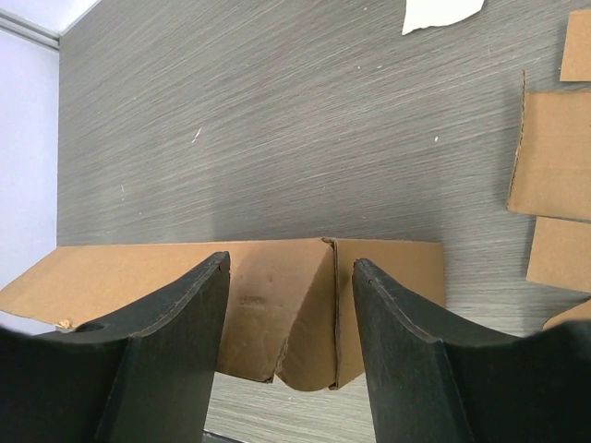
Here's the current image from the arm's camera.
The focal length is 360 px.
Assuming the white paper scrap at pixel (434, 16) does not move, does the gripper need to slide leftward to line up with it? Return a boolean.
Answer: false
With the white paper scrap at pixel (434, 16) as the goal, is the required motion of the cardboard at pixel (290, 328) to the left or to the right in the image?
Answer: right
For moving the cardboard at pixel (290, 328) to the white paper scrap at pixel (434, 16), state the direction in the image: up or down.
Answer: up
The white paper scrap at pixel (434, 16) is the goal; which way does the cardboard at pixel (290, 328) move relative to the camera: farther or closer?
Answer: farther
